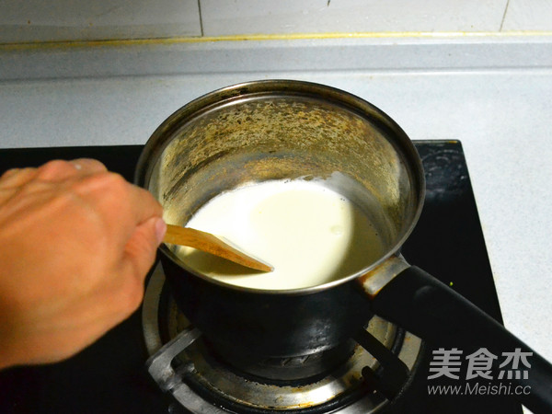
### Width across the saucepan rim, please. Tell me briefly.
I'd put it at 0.168 m.

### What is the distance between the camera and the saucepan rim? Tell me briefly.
Looks like 0.527 m.

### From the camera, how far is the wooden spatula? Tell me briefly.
Looks like 0.490 m.

